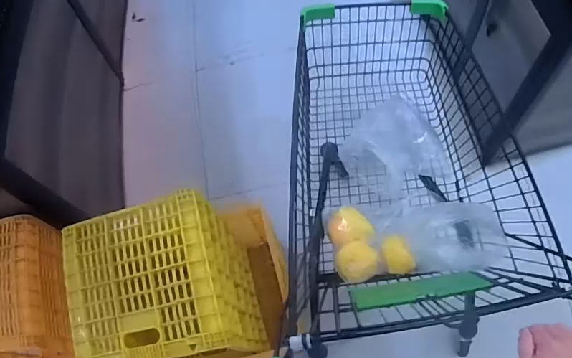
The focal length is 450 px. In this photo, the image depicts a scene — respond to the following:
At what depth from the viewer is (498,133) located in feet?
4.600

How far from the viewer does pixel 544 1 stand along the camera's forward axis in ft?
3.123

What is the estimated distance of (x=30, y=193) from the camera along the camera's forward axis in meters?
1.065

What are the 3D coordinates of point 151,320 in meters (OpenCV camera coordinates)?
(-0.305, 0.303, 0.909)

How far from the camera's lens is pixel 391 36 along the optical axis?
3.604 feet

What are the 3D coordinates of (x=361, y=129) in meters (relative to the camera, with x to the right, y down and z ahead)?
(0.194, -0.126, 1.126)

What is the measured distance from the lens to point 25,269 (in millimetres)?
1018

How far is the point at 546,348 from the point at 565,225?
119.7 centimetres

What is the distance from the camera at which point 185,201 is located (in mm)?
1015

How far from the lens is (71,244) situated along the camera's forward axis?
102.0cm

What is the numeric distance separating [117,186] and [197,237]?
2.688ft

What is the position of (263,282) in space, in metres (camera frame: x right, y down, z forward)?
(-0.091, 0.379, 1.609)

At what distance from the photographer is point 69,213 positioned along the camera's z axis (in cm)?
123.9

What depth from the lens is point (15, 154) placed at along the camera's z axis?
38.38 inches
